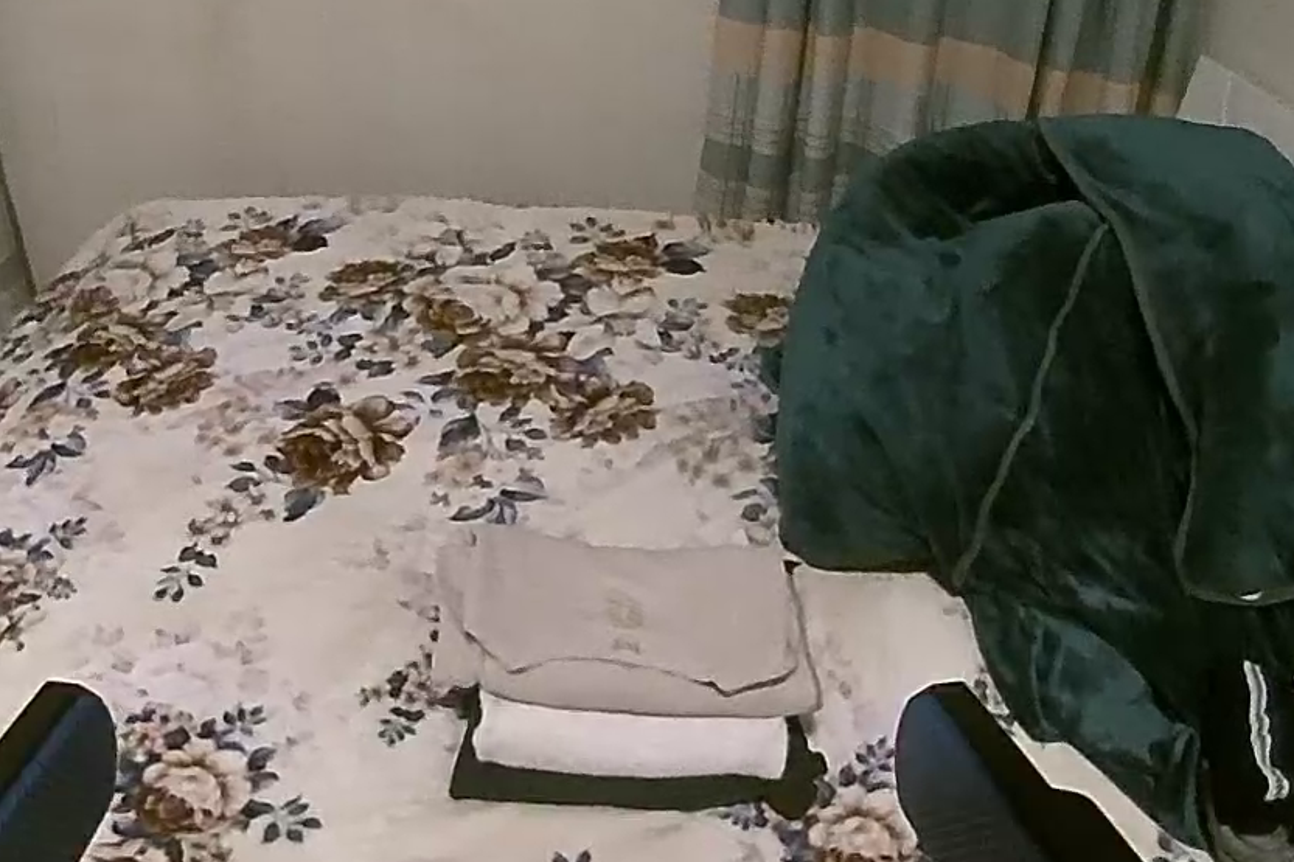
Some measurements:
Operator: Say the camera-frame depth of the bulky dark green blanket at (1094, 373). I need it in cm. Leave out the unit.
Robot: 83.0
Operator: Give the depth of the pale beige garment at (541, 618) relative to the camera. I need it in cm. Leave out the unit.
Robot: 73.4
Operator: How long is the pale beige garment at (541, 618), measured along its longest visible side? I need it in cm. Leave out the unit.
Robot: 28.7
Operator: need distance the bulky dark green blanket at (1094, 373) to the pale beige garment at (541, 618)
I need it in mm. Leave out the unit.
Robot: 602
